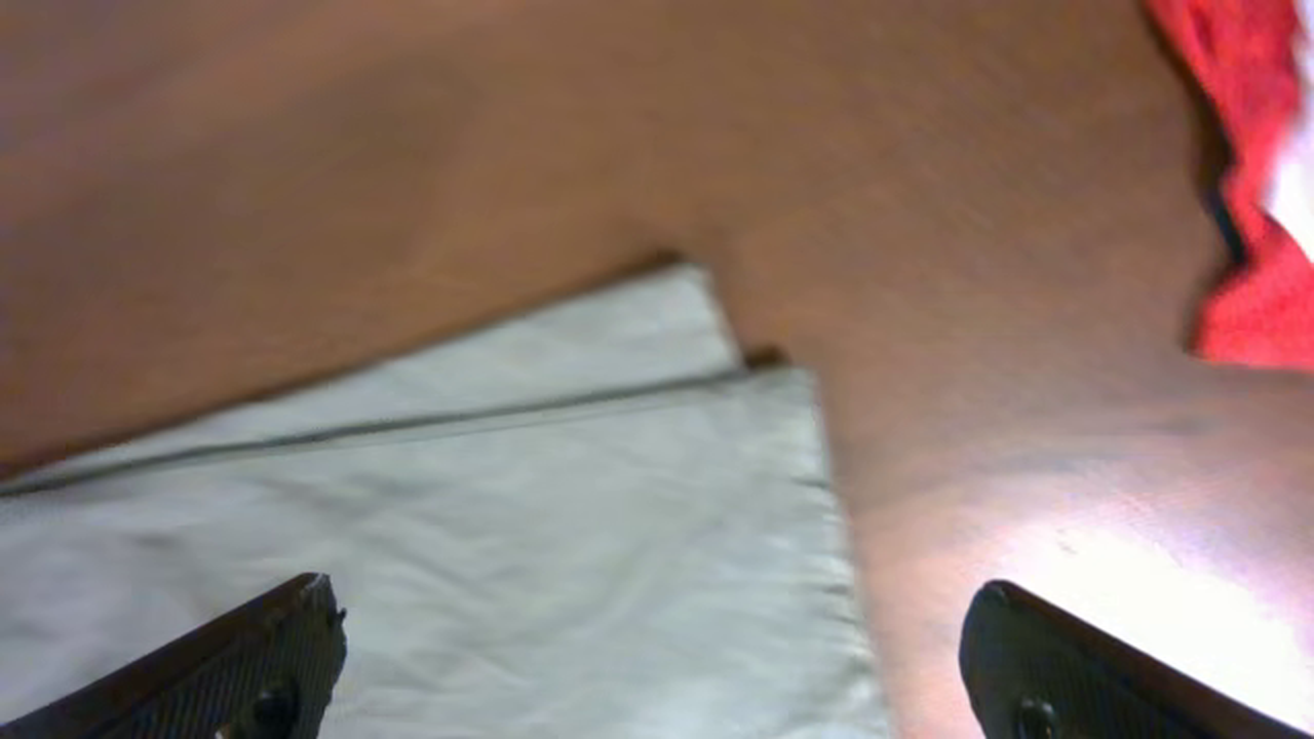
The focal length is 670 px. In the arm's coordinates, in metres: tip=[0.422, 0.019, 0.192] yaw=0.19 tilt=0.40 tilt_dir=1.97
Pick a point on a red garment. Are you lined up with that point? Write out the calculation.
Red garment: at (1234, 33)
Spot straight below the gripper: (694, 429)
Error right in the picture ≈ 0.211 m
Error up in the picture ≈ 0.160 m
Picture right, in the arm's axes = (cos(yaw), sin(yaw)) = (cos(0.19), sin(0.19)) = (0.982, 0.189)
Picture up, in the arm's axes = (-sin(yaw), cos(yaw)) = (-0.189, 0.982)
Move = error right * picture right + error up * picture up = 0.211 * (0.982, 0.189) + 0.160 * (-0.189, 0.982) = (0.177, 0.197) m
New position = tip + move = (0.422, 0.019) + (0.177, 0.197) = (0.599, 0.216) m
Distance to move = sqrt(0.177^2 + 0.197^2) = 0.265 m
Lined up (within 0.02 m)? 0.265 >= 0.02, so no
